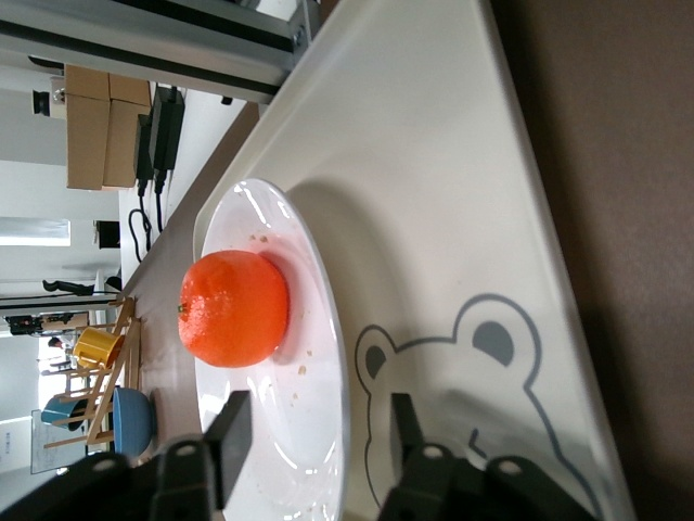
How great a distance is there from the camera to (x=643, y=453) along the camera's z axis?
4.31 inches

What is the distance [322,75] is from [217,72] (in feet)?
0.21

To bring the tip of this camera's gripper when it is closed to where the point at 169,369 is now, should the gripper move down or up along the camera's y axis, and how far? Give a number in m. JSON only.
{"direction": "down", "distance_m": 0.100}

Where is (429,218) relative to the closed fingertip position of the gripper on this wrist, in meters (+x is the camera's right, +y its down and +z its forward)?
(0.044, -0.078, 0.008)

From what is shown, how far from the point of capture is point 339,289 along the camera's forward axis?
22.7 cm

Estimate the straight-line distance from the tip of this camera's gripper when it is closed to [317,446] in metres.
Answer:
0.10

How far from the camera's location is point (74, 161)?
833 millimetres

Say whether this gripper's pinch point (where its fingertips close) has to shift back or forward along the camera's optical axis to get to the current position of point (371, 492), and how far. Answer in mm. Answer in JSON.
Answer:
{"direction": "forward", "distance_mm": 40}

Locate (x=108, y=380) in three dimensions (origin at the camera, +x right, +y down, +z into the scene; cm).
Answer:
(-49.0, 24.0, 84.6)

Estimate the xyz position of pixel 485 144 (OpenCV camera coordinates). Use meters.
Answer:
(0.048, -0.042, 0.149)

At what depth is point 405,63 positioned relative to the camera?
18.3cm

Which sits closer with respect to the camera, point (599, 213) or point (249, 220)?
point (599, 213)

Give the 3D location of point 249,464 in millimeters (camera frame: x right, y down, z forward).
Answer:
(-73, 147, 303)

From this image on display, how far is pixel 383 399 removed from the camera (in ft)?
0.65

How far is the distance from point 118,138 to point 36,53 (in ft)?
2.23

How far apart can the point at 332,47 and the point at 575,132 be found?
0.488 feet

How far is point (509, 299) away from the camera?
0.463 feet

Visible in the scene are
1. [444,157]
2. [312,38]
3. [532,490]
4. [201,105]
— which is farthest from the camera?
[201,105]

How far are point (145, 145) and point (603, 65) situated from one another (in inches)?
28.79

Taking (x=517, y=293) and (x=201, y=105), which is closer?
(x=517, y=293)

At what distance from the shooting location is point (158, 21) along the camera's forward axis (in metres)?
0.21

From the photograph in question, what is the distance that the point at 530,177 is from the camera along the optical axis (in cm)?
12.6

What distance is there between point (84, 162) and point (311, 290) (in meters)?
0.81

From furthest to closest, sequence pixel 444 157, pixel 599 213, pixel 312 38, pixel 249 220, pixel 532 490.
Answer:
1. pixel 249 220
2. pixel 312 38
3. pixel 444 157
4. pixel 599 213
5. pixel 532 490

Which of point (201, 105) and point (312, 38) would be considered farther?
point (201, 105)

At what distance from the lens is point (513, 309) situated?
0.457 ft

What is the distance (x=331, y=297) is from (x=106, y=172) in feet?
2.91
